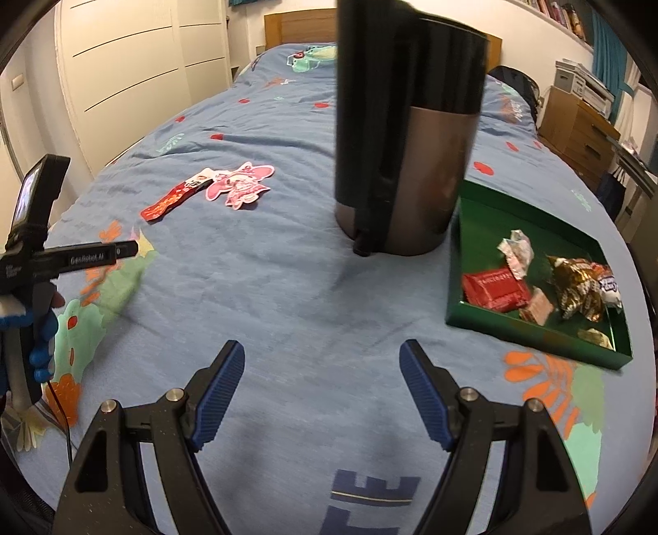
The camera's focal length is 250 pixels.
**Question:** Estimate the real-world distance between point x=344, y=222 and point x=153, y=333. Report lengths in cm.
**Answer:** 22.9 cm

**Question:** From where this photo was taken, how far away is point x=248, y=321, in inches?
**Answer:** 8.1 in

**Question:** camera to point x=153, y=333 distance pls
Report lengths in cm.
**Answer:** 20.0 cm

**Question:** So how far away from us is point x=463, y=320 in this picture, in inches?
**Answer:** 7.4 in

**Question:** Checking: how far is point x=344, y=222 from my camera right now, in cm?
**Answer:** 27.0 cm

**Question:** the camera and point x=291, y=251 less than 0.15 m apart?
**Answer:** Nope

